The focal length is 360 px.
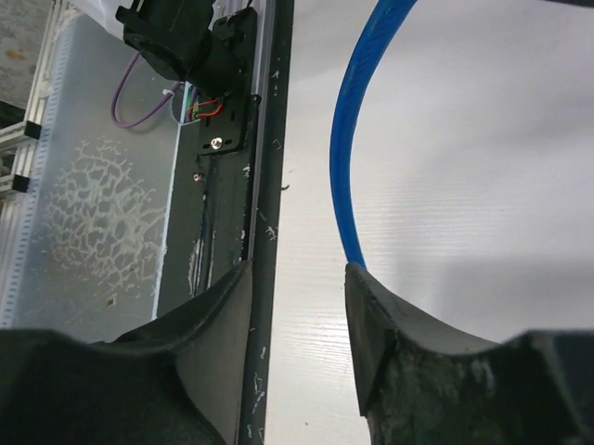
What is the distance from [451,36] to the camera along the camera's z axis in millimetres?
342

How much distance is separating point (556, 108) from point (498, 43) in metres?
0.081

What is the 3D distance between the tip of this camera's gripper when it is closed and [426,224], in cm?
20.2

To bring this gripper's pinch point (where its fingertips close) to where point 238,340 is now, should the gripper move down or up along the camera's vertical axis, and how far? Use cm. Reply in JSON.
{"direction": "down", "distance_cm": 1.8}

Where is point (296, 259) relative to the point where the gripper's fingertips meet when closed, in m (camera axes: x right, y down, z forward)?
(-0.003, 0.014, 0.222)

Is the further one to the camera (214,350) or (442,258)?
(442,258)

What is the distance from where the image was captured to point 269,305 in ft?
1.239

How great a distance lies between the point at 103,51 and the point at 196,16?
15.28 inches

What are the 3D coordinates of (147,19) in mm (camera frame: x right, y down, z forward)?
(-142, -192, 333)

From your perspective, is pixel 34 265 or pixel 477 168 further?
pixel 34 265

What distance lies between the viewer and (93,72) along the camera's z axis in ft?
2.108

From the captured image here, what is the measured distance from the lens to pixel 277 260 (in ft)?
1.257

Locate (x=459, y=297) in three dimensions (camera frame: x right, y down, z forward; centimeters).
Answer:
(12.9, 5.7, 29.3)

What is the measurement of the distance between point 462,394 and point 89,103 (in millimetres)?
735

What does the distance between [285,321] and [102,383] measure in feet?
1.074

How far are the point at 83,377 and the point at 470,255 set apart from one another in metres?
0.302

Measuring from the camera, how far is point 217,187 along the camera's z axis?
17.30 inches

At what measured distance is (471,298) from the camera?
289 mm

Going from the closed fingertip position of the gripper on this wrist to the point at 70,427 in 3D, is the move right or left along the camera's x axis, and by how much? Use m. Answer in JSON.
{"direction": "left", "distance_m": 0.024}

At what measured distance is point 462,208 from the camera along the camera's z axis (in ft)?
1.003

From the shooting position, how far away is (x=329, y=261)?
354 mm

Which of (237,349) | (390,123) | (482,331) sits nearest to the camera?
(237,349)

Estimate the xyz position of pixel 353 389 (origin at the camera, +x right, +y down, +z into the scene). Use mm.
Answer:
(46, 144, 318)

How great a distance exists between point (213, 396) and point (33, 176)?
759 millimetres

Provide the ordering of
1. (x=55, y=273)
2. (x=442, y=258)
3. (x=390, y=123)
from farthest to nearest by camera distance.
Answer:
(x=55, y=273) → (x=390, y=123) → (x=442, y=258)

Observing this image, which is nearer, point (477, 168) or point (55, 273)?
point (477, 168)

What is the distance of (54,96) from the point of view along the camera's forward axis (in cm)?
69.3
